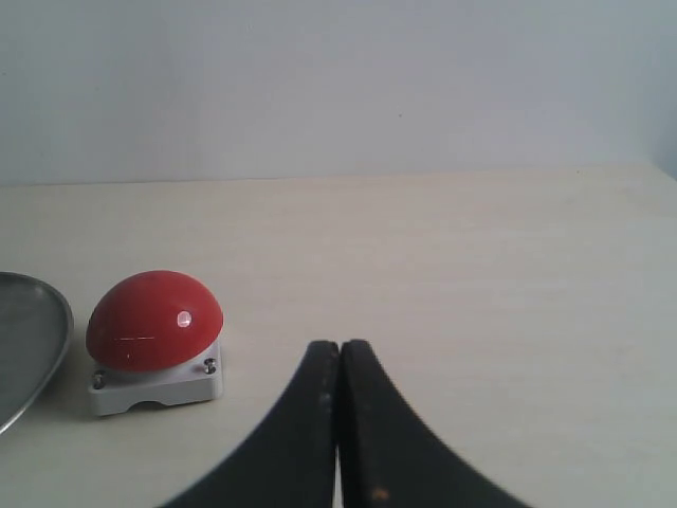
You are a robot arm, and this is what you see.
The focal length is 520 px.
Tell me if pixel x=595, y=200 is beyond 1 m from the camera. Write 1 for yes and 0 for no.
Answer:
0
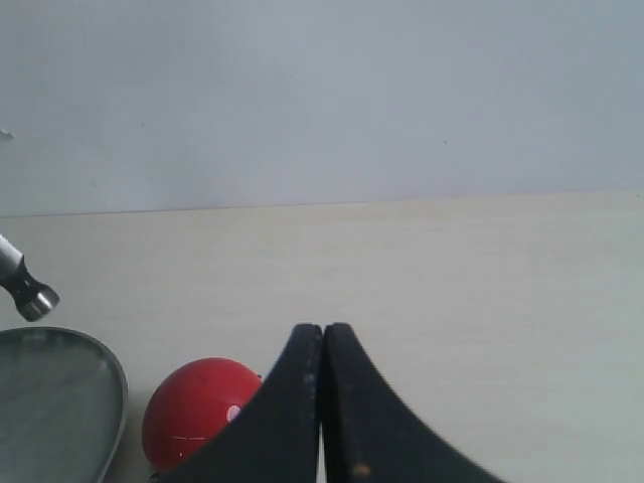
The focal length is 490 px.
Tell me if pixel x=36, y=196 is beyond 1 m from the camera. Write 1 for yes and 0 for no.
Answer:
0
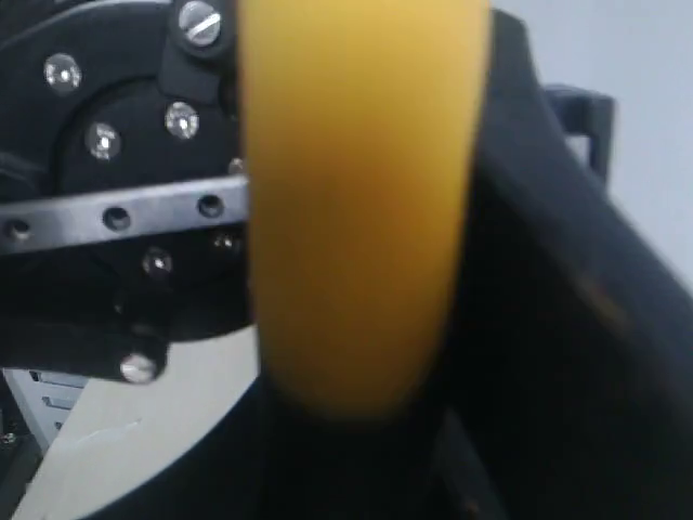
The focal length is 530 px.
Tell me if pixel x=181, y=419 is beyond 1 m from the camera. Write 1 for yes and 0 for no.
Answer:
0
